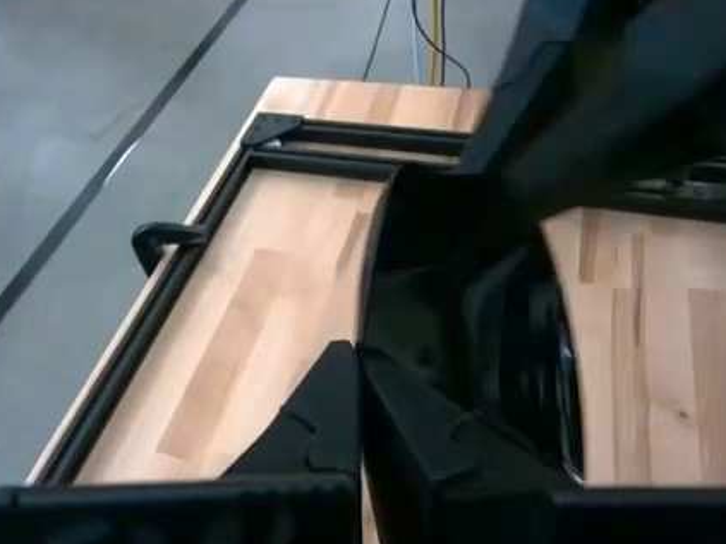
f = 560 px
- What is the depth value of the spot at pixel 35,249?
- 182.2 cm
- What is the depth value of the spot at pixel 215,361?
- 48.8 cm
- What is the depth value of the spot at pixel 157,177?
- 200.1 cm
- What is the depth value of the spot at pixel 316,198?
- 60.8 cm
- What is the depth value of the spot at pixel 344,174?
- 62.1 cm
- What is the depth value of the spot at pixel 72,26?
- 286.3 cm
